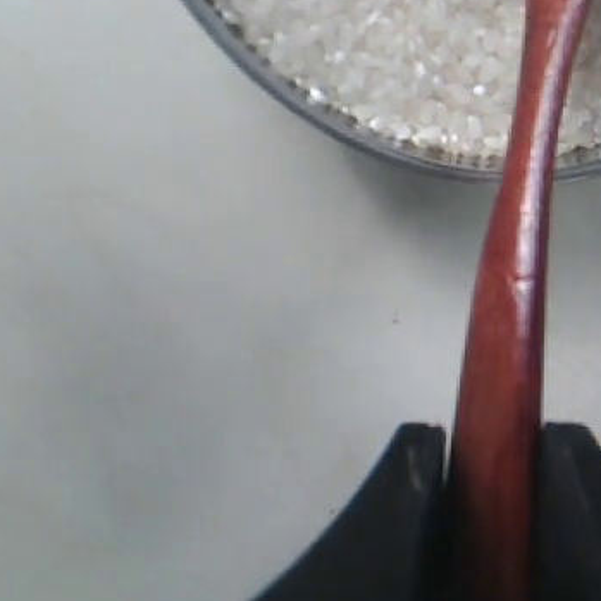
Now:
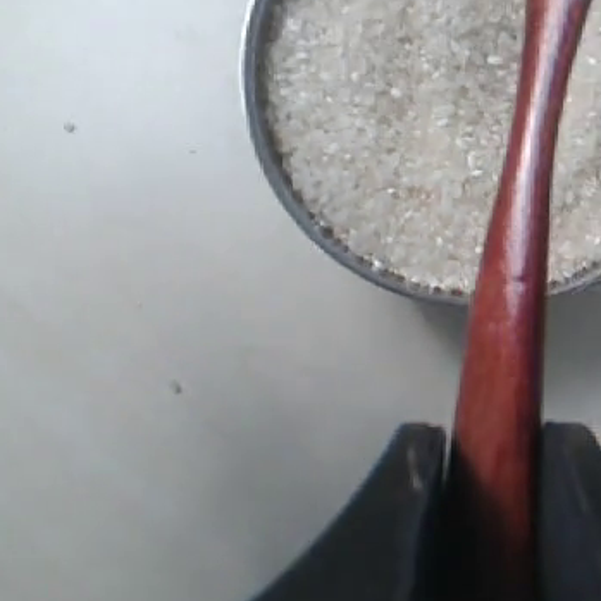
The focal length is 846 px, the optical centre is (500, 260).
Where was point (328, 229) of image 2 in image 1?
[236, 27]
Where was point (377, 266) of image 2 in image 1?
[316, 97]
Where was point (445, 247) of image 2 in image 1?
[427, 79]
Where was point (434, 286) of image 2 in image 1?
[403, 138]
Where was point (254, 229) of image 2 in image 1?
[85, 11]
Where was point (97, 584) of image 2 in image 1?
out of view
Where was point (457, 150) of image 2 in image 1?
out of view
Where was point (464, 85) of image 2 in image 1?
out of view
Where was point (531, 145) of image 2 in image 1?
moved
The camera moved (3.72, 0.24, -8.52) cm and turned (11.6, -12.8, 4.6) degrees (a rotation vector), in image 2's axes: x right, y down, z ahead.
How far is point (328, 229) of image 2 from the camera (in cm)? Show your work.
Match in image 1: (236, 27)
Lens distortion: small
Without the rotation = (236, 27) rotated by (-11.6, 12.8, -4.6) degrees = (429, 223)
Disparity in x = 429 - 328 = 101 px
Pixels from centre = 429 - 500 = -71 px
Depth = (focal length · move right - pixels from centre · move ahead) / disparity = (846 · 3.72 - (-71) · (-8.52)) / 101 = (3147.12 - 604.92) / 101 = 2542.2 / 101 = 25.2 cm
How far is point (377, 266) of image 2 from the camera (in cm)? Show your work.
Match in image 1: (316, 97)
Lens distortion: small
Without the rotation = (316, 97) rotated by (-11.6, 12.8, -4.6) degrees = (505, 280)
Disparity in x = 505 - 377 = 128 px
Pixels from centre = 505 - 500 = 5 px
Depth = (focal length · move right - pixels from centre · move ahead) / disparity = (846 · 3.72 - 5 · (-8.52)) / 128 = (3147.12 - (-42.6)) / 128 = 3189.72 / 128 = 24.9 cm
